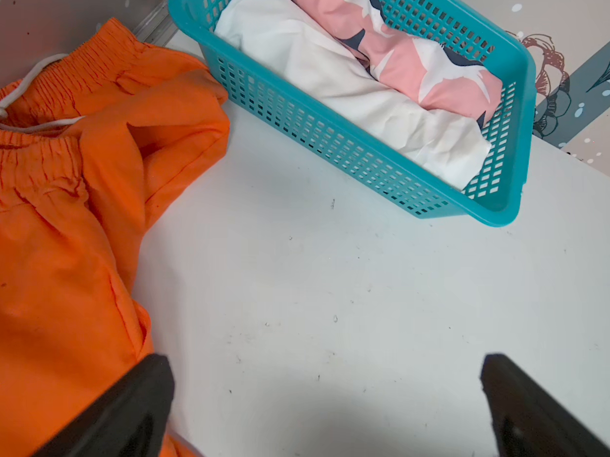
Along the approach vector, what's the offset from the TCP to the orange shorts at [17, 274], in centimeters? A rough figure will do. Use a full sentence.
Only counting the approach direction, the orange shorts at [17, 274] is forward of the fingertip plane by 10 centimeters.
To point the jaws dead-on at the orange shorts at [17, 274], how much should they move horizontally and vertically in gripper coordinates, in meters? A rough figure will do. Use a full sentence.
The gripper should go 0.21 meters to the left and 0.06 meters down.
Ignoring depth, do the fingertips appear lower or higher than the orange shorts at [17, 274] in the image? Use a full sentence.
The fingertips are lower in the image.
